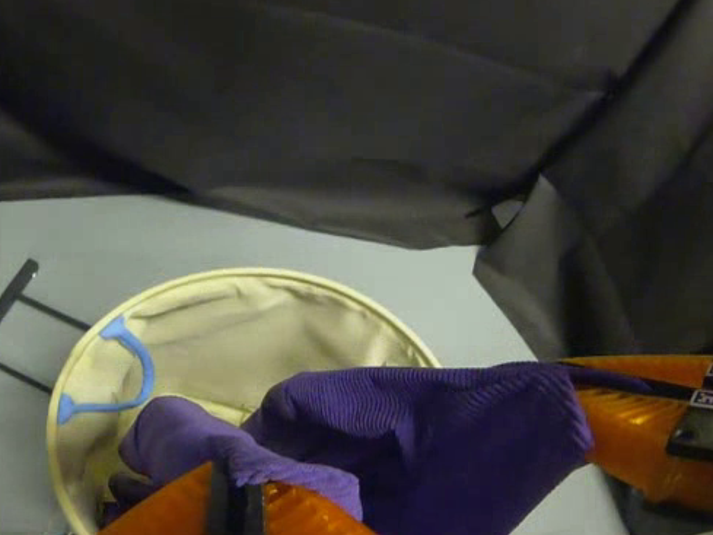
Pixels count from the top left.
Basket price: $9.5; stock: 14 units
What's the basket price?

The basket price is $9.5.

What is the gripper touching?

A purple ribbed cloth

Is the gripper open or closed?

Partly closed, around purple fabric

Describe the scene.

Orange gripper fingers are at a piece of purple ribbed fabric above a round, cream fabric basket with a blue handle. The basket sits on a pale grey surface, with dark cloth draped behind it.

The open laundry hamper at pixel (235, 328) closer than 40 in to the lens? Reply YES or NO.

YES.

